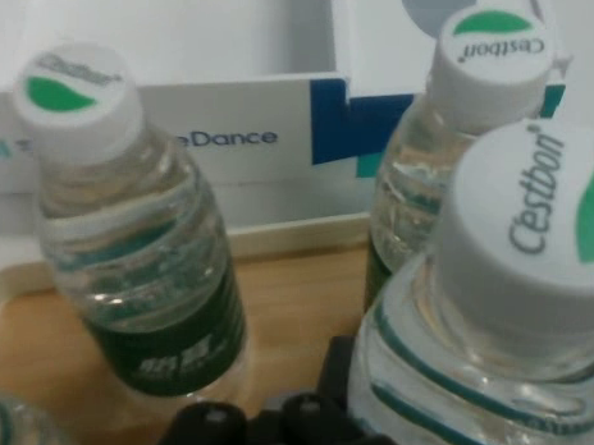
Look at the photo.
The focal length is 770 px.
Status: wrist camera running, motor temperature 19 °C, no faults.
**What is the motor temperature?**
The motor temperature is 19 °C.

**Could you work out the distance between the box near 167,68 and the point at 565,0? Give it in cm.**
Just about 25.5 centimetres.

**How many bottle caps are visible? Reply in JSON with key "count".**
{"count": 3}

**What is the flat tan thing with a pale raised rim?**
It is a tray.

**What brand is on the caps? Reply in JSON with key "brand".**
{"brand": "Cestbon"}

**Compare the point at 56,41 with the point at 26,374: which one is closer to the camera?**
The point at 26,374 is closer.

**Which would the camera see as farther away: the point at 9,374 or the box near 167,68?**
Farther: the box near 167,68

